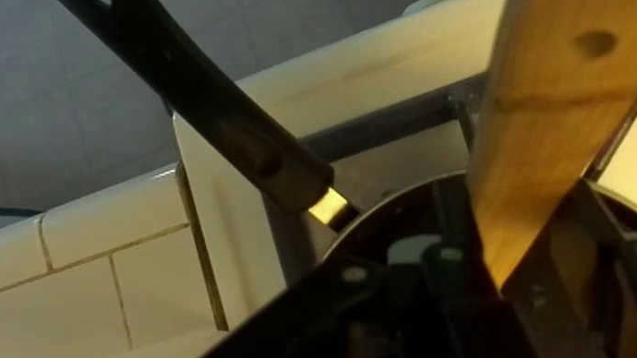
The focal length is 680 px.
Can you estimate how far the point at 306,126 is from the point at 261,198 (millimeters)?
51
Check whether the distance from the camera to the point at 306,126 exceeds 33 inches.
nope
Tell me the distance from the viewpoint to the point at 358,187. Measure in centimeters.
39.6
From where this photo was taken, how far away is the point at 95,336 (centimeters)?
44.8
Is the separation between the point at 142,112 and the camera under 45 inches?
nope
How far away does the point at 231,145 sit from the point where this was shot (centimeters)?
27.7
